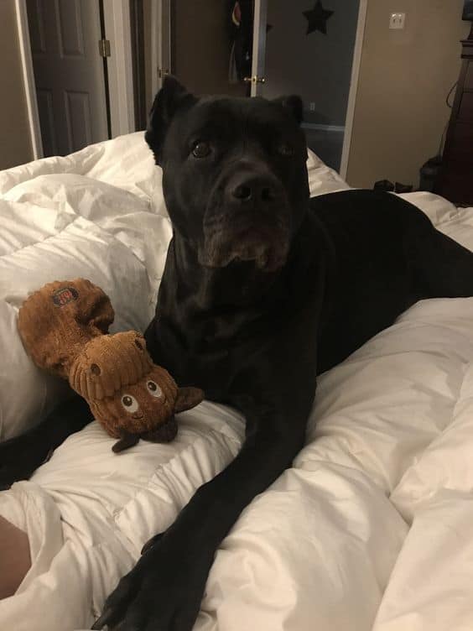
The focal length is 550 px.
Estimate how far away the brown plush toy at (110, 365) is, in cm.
95.2
